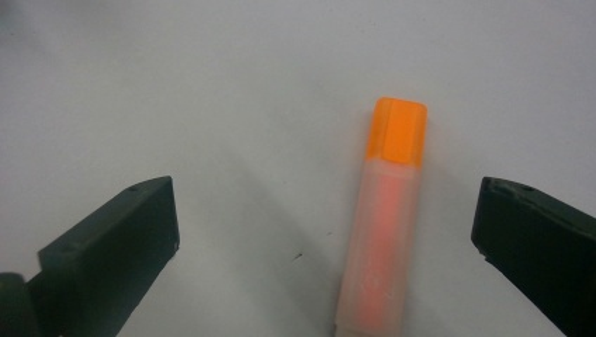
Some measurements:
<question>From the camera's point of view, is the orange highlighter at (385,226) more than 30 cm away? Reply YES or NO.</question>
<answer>NO</answer>
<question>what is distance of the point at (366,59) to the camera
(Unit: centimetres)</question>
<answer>about 17.6 cm</answer>
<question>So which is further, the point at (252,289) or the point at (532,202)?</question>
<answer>the point at (252,289)</answer>
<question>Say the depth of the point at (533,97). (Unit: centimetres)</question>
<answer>about 16.2 cm</answer>
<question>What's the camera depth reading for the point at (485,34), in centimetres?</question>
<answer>about 17.7 cm</answer>
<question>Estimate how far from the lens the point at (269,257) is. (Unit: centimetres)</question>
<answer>about 14.4 cm</answer>
